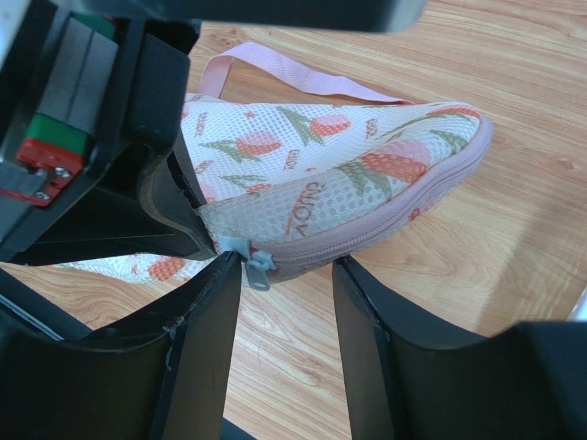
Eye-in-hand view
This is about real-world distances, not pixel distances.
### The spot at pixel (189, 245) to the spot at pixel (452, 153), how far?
Around 107 mm, point to point.

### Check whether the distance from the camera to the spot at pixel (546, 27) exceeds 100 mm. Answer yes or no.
Yes

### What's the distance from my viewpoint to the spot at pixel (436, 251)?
Maybe 271 mm.

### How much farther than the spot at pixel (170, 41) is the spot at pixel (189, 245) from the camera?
76 mm more distance.

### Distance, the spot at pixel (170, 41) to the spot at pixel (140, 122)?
Around 28 mm, point to point.

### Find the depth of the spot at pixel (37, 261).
It's about 133 mm away.

